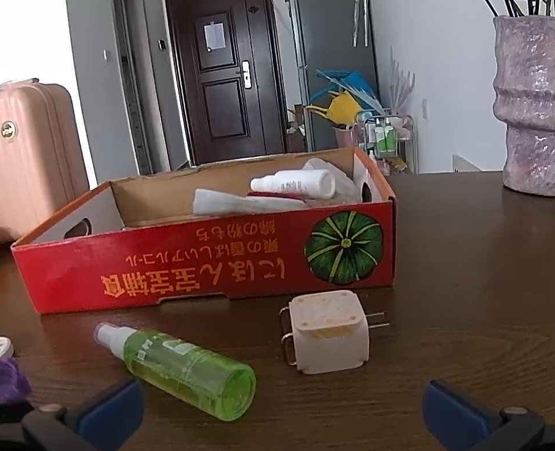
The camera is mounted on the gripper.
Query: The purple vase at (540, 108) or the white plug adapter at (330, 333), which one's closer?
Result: The white plug adapter is closest.
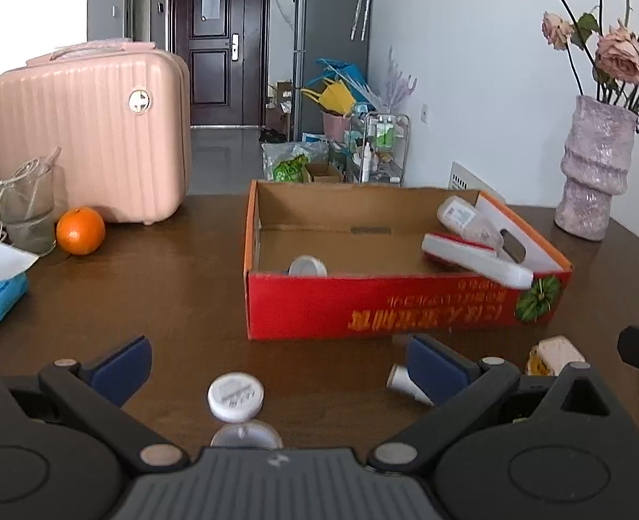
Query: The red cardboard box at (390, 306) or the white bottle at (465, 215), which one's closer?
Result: The red cardboard box is closest.
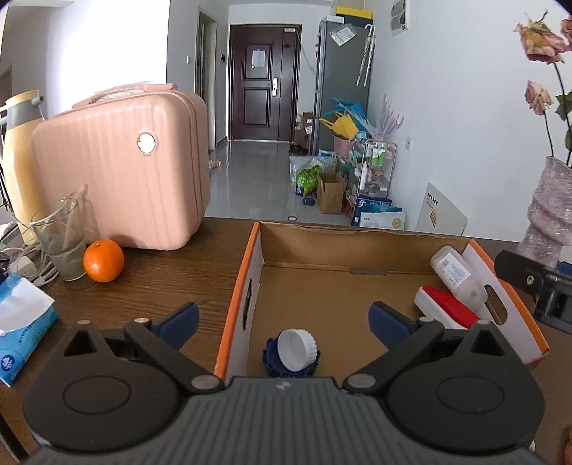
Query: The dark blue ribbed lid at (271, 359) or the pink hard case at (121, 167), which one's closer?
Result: The dark blue ribbed lid is closest.
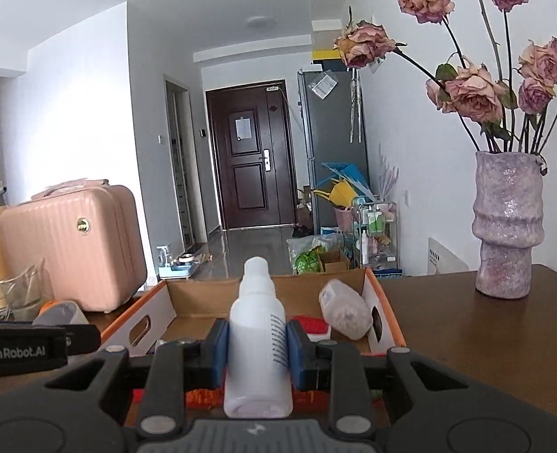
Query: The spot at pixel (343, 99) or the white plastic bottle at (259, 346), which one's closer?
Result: The white plastic bottle at (259, 346) is closest.
